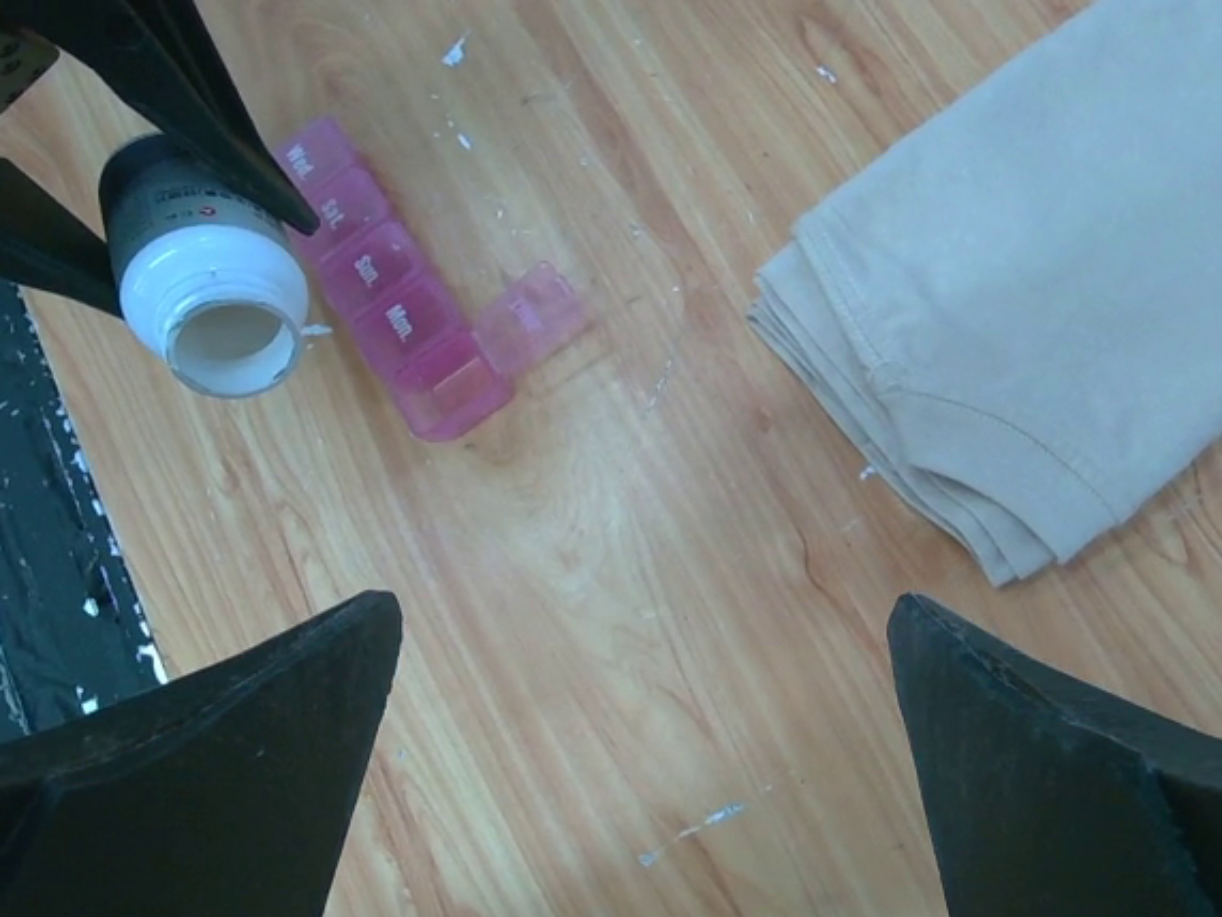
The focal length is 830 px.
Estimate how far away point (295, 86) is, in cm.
36.8
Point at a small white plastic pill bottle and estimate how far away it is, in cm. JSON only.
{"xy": [210, 283], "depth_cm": 22.4}
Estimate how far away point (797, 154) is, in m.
0.327
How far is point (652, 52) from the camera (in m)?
0.343
